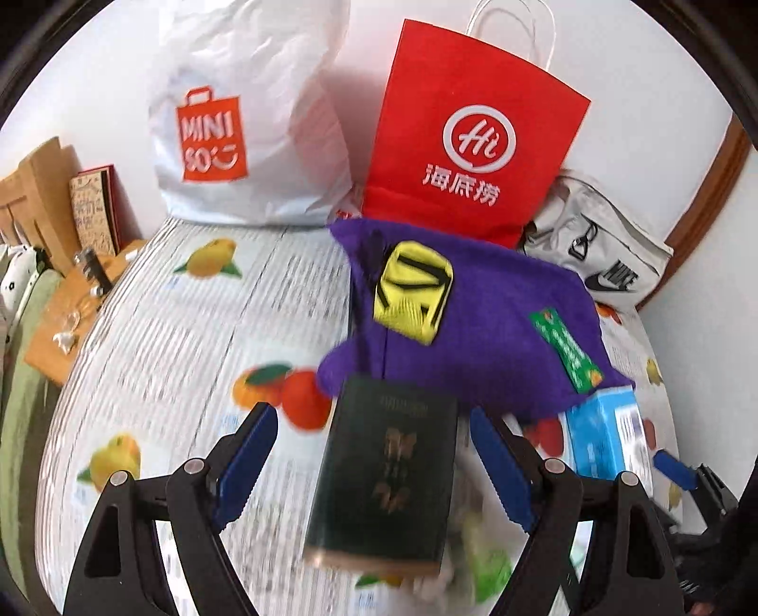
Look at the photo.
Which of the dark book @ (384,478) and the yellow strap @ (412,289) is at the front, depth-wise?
The dark book is nearer the lens.
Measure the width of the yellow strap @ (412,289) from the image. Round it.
7 cm or so.
